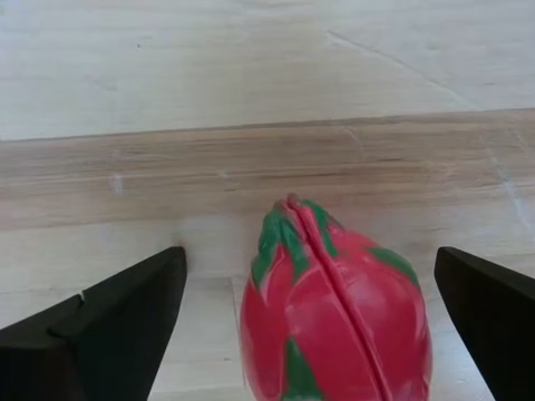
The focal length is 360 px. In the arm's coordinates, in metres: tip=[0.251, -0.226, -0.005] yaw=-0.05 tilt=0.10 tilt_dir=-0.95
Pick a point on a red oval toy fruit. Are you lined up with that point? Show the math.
Red oval toy fruit: at (336, 341)
Where the gripper would land: (313, 267)
Gap right in the picture: about -0.001 m
Gap up in the picture: about 0.010 m (as if seen from straight overhead; perspective puts the point's pixel below the landing spot)
Picture right, in the arm's axes = (cos(yaw), sin(yaw)) = (cos(-0.05), sin(-0.05)) = (0.999, -0.050)
Picture up, in the arm's axes = (-sin(yaw), cos(yaw)) = (0.050, 0.999)
Move = gap right * picture right + gap up * picture up = -0.001 * (0.999, -0.050) + 0.010 * (0.050, 0.999) = (0.000, 0.010) m
Target = tip + move = (0.251, -0.226) + (0.000, 0.010) = (0.251, -0.216) m
Length of the move = sqrt(0.000^2 + 0.010^2) = 0.010 m
Lined up (within 0.02 m)? 0.010 < 0.02, so yes
